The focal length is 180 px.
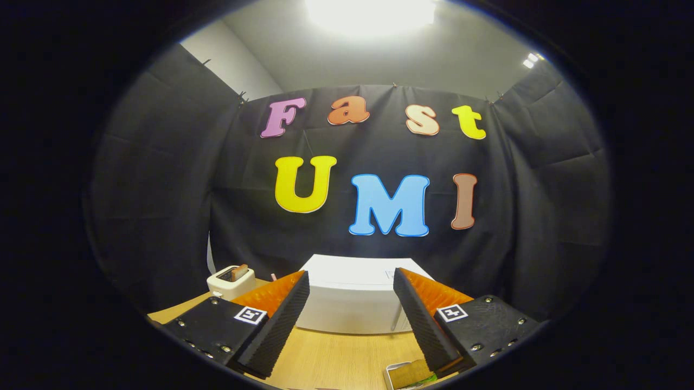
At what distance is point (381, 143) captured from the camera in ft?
2.64

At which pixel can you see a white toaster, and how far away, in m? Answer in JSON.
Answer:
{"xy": [231, 280], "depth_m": 0.449}

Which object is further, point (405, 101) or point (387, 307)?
point (405, 101)

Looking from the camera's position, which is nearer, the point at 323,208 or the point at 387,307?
the point at 387,307

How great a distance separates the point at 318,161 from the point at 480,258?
986 millimetres

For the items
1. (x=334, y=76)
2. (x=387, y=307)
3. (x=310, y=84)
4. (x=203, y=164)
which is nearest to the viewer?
(x=387, y=307)

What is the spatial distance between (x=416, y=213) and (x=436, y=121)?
1.984 ft

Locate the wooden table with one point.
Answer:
[336,355]

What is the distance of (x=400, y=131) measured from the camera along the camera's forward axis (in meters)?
0.81

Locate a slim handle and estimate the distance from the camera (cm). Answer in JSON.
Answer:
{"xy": [393, 324], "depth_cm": 39.5}

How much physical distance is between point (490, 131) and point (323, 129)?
98.5 cm

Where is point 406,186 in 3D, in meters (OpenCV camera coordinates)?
(0.239, -0.080, 0.742)

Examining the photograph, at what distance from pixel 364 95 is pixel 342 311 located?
1.20 meters

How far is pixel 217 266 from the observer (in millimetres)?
798

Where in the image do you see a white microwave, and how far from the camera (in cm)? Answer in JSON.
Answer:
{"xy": [352, 295], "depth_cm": 39.8}

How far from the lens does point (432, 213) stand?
2.350 feet

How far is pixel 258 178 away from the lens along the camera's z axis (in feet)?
2.71

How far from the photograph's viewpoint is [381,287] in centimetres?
40.9

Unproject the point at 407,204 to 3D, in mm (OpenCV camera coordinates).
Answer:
(237, 11, 728)

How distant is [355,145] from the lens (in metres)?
0.82

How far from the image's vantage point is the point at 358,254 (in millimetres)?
737
